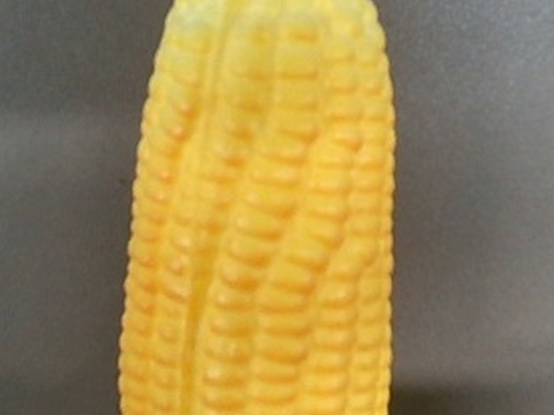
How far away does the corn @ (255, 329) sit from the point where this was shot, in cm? 12.6 cm
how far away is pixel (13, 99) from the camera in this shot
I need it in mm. 158 mm
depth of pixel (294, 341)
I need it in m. 0.126 m
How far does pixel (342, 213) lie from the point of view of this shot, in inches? 4.9 in
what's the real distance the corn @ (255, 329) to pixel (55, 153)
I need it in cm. 6.3 cm
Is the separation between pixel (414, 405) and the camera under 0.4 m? yes
